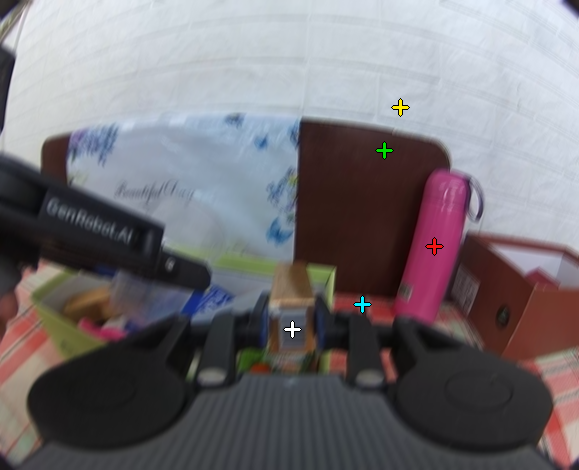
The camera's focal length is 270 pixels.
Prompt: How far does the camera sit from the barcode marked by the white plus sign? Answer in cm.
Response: roughly 11.9 cm

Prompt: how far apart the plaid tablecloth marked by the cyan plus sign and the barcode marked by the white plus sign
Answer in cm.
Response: roughly 26.4 cm

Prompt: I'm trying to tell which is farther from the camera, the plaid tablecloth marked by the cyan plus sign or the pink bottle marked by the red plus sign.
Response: the plaid tablecloth

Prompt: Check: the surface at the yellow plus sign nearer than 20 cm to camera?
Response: no

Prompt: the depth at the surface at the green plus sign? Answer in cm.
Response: roughly 32.9 cm

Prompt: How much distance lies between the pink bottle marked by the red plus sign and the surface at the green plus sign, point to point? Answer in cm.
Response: roughly 14.0 cm

